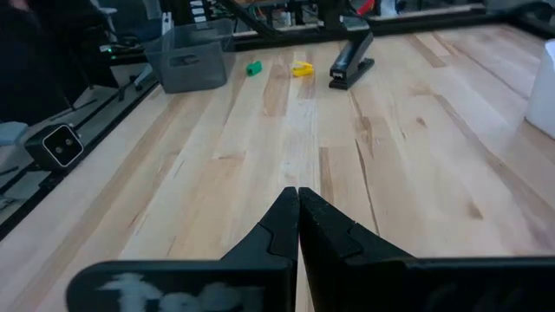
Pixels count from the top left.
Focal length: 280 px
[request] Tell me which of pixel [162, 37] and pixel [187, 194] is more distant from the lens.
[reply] pixel [162, 37]
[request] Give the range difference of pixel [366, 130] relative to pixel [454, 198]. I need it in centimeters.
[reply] roughly 10.1 cm
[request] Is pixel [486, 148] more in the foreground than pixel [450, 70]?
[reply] yes
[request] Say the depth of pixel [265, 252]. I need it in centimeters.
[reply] roughly 6.1 cm
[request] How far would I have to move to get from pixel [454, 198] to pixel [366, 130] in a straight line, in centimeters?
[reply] roughly 13.1 cm
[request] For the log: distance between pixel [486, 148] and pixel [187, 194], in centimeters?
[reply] roughly 31.8 cm
